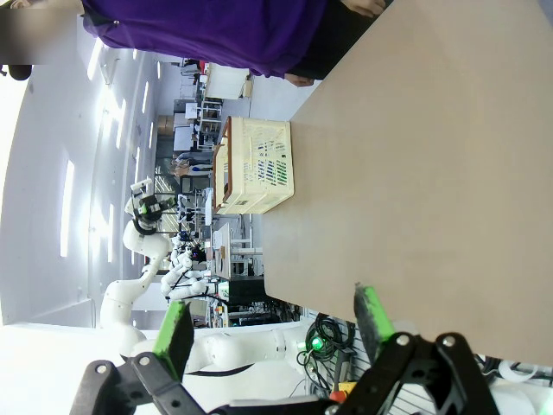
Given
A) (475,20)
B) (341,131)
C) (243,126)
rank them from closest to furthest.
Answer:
1. (475,20)
2. (341,131)
3. (243,126)

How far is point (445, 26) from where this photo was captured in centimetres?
38.3

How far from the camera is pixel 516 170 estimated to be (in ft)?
0.942

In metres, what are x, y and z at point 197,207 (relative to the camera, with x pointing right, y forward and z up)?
(-1.294, 4.975, 0.107)

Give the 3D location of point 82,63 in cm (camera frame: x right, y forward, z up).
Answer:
(-212.2, 266.7, 163.6)

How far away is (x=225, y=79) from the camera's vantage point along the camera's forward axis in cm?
383.7

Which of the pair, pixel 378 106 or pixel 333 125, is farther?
pixel 333 125

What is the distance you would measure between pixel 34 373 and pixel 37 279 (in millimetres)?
1606

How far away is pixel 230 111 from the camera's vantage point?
191.33 inches

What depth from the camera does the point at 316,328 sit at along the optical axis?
94.2cm

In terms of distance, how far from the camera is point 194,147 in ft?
16.467

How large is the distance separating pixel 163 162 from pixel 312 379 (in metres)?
4.718

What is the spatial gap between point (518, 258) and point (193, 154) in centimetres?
513.5

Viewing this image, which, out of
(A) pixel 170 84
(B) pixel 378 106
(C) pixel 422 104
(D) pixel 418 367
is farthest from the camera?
(A) pixel 170 84

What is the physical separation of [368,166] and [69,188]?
3.065 meters

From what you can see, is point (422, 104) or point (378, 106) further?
point (378, 106)

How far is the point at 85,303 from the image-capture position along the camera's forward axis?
9.406 feet

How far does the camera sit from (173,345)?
10.8 centimetres

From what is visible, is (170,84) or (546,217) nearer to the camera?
(546,217)

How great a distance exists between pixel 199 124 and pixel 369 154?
4797 mm

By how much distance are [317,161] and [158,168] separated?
15.145 ft

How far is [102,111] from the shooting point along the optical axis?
3.343 meters

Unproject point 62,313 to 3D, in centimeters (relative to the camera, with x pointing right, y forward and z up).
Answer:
(-203.4, 237.2, -94.5)
